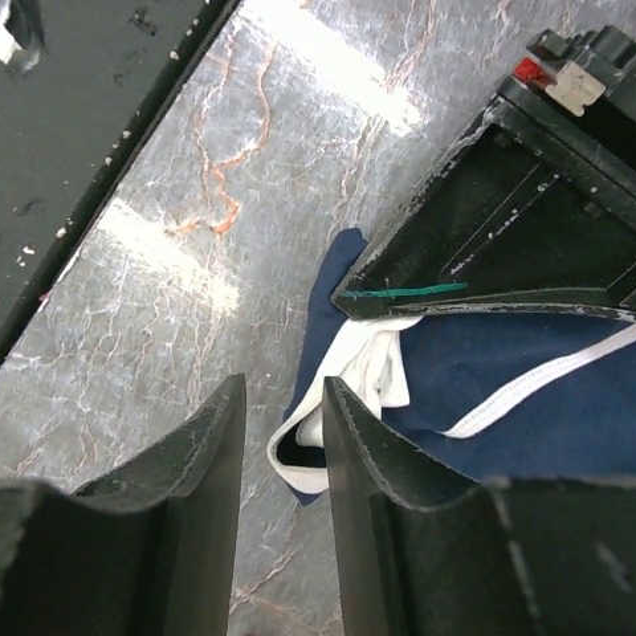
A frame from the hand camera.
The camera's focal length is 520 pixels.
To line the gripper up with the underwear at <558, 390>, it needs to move 10.4 centimeters right.
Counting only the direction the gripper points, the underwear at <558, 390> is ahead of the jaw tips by 2.5 centimeters.
